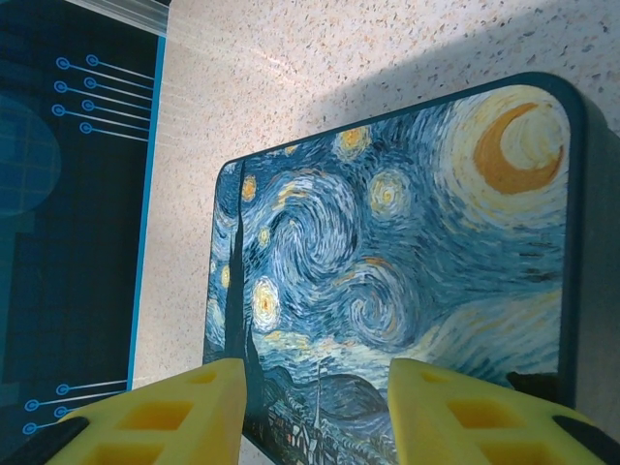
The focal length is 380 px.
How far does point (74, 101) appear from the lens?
23.65 inches

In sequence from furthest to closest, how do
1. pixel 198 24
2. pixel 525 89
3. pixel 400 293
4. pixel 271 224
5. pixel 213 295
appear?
pixel 198 24, pixel 213 295, pixel 271 224, pixel 400 293, pixel 525 89

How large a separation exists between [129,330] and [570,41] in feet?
2.365

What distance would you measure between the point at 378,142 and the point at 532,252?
56mm

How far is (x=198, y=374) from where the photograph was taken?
8.1 cm

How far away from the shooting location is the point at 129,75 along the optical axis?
647 millimetres

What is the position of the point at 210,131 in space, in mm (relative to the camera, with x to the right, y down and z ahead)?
(-112, -117, 422)

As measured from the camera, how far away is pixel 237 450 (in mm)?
86

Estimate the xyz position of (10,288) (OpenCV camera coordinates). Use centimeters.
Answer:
(-45.5, 7.8, 56.6)

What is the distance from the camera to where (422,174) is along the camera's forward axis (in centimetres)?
10.3

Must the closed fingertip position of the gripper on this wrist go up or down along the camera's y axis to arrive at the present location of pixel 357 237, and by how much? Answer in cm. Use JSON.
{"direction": "up", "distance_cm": 3.4}

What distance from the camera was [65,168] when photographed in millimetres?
600

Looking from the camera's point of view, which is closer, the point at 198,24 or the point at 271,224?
the point at 271,224

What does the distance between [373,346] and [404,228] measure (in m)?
0.037

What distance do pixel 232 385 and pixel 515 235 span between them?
0.230 feet

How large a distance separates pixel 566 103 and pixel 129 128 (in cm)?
70.2

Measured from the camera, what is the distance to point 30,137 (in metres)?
0.570

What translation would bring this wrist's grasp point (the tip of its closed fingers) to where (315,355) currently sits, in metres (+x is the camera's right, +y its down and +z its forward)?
(0.000, 0.007, 0.041)

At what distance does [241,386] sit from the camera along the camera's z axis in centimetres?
9.0

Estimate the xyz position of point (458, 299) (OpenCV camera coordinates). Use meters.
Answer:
(0.036, 0.016, 0.093)

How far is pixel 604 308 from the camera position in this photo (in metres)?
0.086

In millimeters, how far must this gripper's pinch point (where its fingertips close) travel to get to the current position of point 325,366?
38

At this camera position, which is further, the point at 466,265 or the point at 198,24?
the point at 198,24

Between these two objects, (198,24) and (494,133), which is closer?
(494,133)

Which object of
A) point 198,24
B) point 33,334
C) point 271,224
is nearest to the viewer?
point 271,224

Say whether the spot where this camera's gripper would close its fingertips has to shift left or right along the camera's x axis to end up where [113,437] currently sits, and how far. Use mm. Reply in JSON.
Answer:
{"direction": "left", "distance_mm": 33}

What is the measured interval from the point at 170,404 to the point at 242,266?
0.356ft
